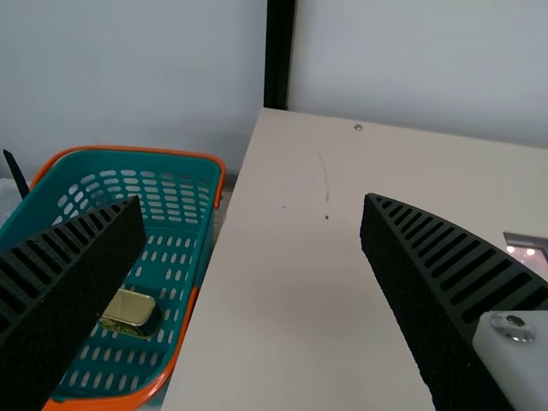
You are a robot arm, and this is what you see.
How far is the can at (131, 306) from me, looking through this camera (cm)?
51.6
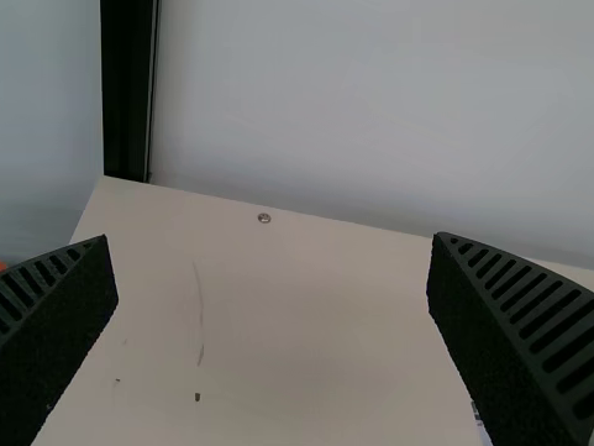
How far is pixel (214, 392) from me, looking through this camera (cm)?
35.7
